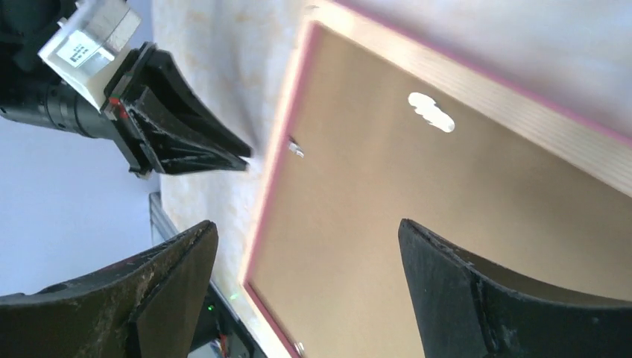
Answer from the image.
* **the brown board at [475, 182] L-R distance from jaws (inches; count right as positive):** +3.6
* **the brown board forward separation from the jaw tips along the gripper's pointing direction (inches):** 1.3
